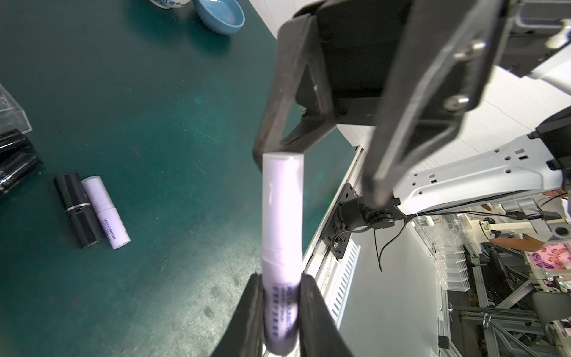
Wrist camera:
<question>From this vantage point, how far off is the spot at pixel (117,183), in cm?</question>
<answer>24.9</answer>
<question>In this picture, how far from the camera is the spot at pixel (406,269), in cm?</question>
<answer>61.0</answer>
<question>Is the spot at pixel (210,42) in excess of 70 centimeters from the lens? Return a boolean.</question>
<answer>false</answer>
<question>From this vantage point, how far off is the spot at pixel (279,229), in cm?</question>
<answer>7.7</answer>
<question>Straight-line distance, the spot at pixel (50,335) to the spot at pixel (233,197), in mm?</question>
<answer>227</answer>
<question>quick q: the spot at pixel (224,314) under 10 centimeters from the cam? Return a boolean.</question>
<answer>false</answer>
